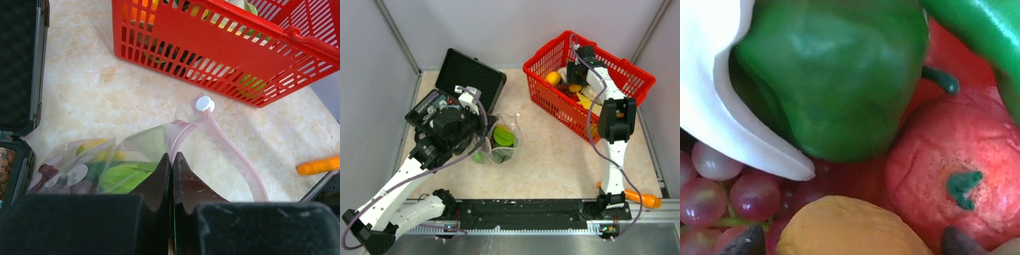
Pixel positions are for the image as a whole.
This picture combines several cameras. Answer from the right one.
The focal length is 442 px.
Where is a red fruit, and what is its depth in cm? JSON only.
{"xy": [970, 164], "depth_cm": 14.3}
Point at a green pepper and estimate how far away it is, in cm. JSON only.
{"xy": [838, 37], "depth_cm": 12.2}
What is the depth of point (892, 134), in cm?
14.9
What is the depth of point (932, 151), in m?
0.148
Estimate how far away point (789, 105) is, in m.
0.140
